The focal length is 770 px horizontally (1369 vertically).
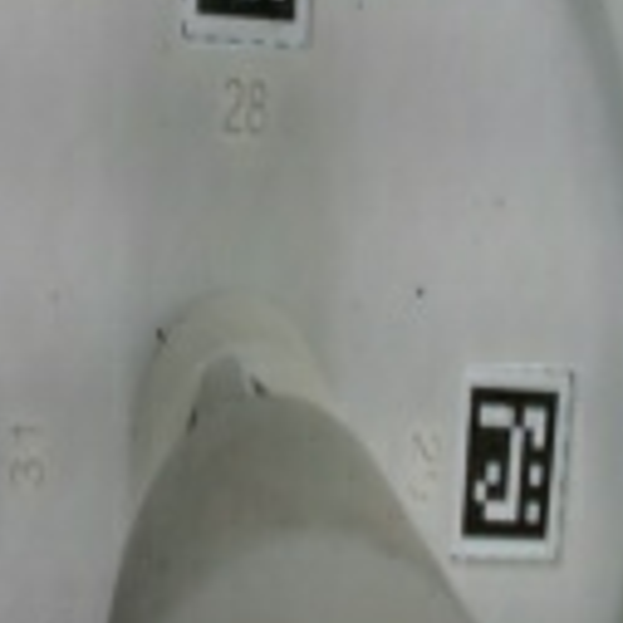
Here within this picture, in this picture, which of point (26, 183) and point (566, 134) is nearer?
point (26, 183)

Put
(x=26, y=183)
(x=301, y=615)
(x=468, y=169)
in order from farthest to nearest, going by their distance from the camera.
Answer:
(x=468, y=169) → (x=26, y=183) → (x=301, y=615)

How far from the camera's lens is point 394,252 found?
0.557 ft

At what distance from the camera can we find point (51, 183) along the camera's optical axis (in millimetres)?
152

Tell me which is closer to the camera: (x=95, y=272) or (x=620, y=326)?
(x=95, y=272)

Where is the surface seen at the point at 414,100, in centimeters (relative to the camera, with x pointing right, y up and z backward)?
(2.2, 2.5, -16.7)

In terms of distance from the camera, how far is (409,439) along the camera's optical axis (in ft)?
0.576

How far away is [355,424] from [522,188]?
0.046 m

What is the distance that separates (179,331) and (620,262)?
0.321 ft

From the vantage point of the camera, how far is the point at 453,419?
0.582 feet

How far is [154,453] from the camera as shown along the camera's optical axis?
0.148 meters

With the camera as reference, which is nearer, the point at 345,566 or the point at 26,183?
the point at 345,566

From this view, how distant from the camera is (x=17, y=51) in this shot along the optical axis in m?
0.148

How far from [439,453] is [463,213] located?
0.101 ft

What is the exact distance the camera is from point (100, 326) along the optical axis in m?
0.158

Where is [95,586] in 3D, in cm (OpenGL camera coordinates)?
(-4.7, -3.3, -16.4)

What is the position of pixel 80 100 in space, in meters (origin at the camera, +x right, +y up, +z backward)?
(-0.046, 0.024, -0.151)

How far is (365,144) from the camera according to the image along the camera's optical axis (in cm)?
16.6

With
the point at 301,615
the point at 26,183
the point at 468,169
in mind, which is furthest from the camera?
the point at 468,169

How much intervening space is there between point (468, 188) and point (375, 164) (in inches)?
0.83

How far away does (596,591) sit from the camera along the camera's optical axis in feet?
0.621

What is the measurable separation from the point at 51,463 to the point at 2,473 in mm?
10

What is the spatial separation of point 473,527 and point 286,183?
6.3 centimetres
